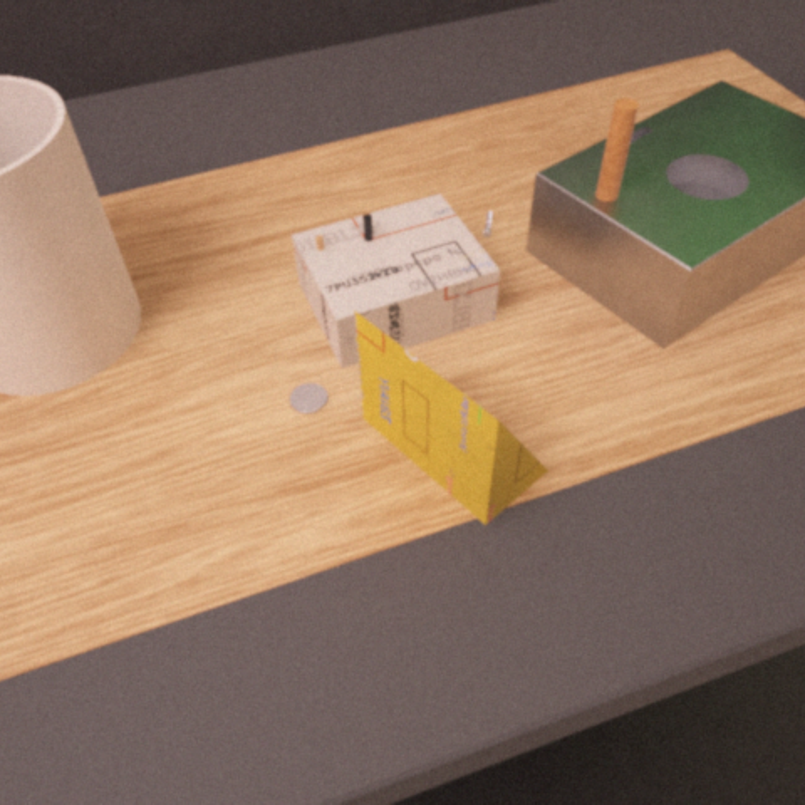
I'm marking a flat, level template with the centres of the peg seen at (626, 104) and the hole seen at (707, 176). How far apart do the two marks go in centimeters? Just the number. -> 5.2
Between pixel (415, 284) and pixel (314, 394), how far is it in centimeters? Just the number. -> 7.0
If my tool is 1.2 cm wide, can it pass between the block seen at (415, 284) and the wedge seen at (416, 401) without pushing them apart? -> Yep
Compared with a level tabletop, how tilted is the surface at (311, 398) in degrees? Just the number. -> 0
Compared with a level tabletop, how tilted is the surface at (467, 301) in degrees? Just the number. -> 90
